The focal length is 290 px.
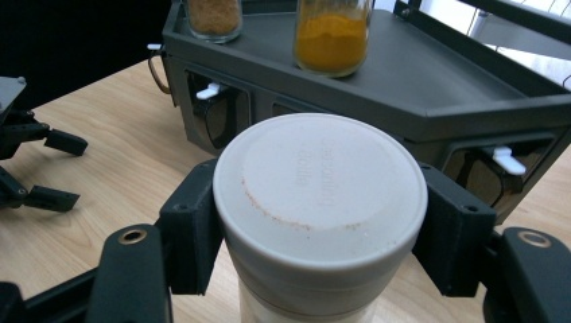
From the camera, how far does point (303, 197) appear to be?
0.241ft

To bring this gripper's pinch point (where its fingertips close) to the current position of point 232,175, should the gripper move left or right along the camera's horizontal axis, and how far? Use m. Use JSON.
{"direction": "left", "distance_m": 0.023}

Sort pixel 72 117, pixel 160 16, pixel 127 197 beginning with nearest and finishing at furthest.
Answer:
pixel 127 197, pixel 72 117, pixel 160 16

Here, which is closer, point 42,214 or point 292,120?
point 292,120

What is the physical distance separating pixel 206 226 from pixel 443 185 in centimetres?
6.5

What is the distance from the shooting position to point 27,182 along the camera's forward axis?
1.094 ft

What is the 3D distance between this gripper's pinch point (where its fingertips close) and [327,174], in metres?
0.034

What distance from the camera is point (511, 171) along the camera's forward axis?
0.188 metres

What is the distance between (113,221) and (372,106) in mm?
271

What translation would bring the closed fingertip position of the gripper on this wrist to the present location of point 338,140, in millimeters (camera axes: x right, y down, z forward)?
(7, -13, -23)

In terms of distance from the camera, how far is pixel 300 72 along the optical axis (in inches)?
8.40

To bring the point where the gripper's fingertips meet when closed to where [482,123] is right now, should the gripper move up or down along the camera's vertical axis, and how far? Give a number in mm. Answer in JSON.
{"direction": "up", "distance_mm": 31}

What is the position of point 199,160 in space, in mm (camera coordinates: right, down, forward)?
(-105, -1, 359)

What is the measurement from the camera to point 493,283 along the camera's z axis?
66 millimetres

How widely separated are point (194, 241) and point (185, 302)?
0.201 m

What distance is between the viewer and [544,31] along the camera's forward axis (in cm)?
21.3

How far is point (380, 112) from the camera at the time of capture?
187 mm

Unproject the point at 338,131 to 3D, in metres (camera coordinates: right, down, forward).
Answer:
(0.017, -0.010, 0.092)

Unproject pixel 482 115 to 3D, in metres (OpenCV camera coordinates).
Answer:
(0.122, -0.029, 0.180)

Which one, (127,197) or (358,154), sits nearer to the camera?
(358,154)

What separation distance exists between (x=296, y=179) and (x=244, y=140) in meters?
0.023

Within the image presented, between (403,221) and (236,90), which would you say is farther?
(236,90)

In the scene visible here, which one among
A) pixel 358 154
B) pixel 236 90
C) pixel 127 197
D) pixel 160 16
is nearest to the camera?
pixel 358 154

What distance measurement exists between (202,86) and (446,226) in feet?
0.836

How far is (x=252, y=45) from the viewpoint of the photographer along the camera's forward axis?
30.9 centimetres

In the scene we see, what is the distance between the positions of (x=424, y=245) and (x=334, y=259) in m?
0.036

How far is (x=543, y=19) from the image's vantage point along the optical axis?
0.698 feet
